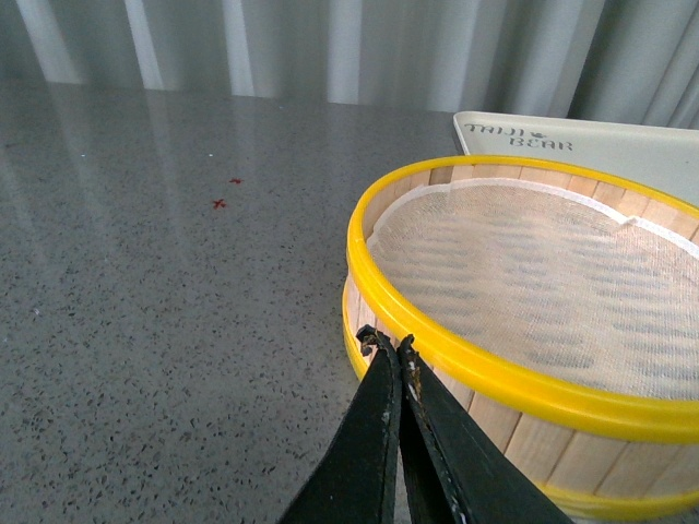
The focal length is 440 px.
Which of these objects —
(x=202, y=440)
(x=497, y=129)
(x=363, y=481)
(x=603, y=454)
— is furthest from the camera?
(x=497, y=129)

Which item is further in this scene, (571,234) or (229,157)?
(229,157)

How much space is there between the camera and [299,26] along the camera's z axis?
0.607 metres

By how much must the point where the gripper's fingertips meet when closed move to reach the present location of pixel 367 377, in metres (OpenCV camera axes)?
(-0.005, 0.000, -0.016)

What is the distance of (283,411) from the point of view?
207mm

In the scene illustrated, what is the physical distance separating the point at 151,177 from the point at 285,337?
26.1 cm

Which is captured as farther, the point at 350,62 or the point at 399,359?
the point at 350,62

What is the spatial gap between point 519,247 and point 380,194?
0.331 ft

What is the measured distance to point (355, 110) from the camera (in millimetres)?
644

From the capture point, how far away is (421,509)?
0.254ft

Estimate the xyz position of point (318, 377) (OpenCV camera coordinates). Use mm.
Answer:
(-16, 56, 225)

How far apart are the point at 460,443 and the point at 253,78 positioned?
2.140 ft

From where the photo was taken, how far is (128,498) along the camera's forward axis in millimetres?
170

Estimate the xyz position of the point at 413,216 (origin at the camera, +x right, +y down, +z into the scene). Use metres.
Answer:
(0.043, -0.035, 0.294)

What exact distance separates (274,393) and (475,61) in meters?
0.558

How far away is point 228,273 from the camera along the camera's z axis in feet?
0.967

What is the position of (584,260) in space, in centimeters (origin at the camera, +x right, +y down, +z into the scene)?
(15.1, -0.6, 27.8)

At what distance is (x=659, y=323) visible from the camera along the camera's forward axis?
0.231 m

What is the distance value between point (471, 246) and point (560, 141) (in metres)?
0.388

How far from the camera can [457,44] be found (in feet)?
1.936

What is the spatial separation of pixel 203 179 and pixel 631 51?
0.580 meters

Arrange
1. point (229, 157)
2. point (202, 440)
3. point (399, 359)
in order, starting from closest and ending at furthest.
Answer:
point (399, 359), point (202, 440), point (229, 157)

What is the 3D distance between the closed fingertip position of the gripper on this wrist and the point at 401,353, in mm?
9

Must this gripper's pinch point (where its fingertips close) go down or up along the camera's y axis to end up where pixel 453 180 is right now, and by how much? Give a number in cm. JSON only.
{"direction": "up", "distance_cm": 8.5}

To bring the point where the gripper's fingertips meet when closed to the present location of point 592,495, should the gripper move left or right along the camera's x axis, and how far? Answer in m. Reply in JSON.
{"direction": "right", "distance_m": 0.085}

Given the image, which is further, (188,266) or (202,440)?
(188,266)

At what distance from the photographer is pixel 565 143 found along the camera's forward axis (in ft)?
1.869
